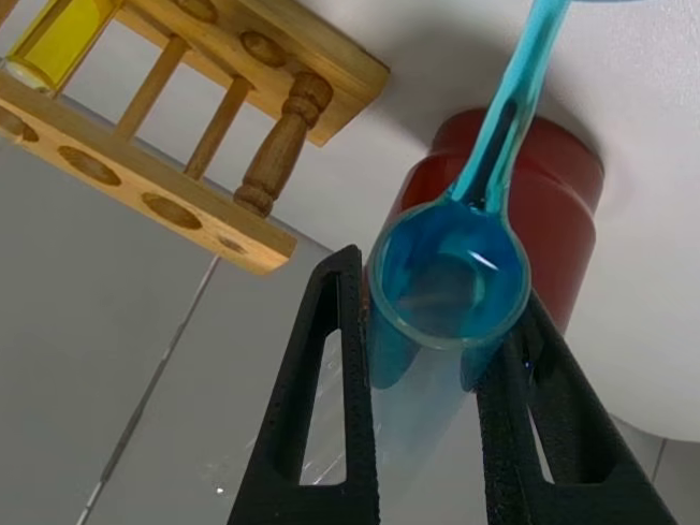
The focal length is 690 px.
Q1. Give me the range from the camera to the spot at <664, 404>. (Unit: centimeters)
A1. 48.8 centimeters

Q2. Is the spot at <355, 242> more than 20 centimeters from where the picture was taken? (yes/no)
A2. yes

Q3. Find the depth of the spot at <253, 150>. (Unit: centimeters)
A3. 38.4 centimeters

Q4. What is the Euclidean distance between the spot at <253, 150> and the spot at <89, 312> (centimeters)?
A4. 14.2 centimeters

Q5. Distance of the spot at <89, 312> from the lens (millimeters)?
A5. 416 millimeters

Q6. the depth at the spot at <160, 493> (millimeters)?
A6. 418 millimeters

